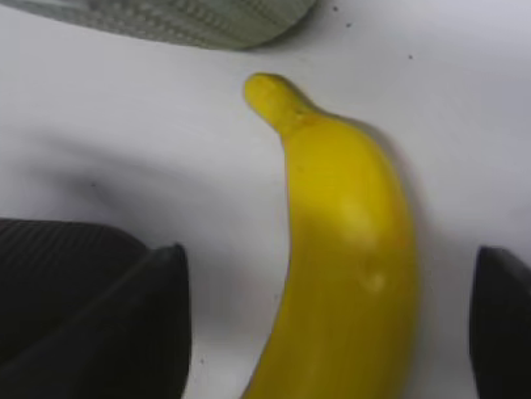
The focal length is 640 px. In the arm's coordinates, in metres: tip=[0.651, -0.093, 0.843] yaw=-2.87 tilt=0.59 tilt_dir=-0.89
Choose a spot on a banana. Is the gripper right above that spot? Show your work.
Banana: pixel (323, 390)
Going straight down, the gripper lands at: (370, 290)
Gap right in the picture ≈ -0.012 m
Gap up in the picture ≈ -0.024 m
Picture right, in the arm's axes = (cos(yaw), sin(yaw)) = (cos(-2.87), sin(-2.87)) = (-0.963, -0.268)
Picture up, in the arm's axes = (-sin(yaw), cos(yaw)) = (0.268, -0.963)
Move = gap right * picture right + gap up * picture up = -0.012 * (-0.963, -0.268) + (-0.024) * (0.268, -0.963) = (0.005, 0.026) m
Target = tip + move = (0.651, -0.093) + (0.005, 0.026) = (0.656, -0.067) m
Length of the move = sqrt(0.005^2 + 0.026^2) = 0.026 m
Lined up (within 0.02 m)? 0.026 >= 0.02, so no
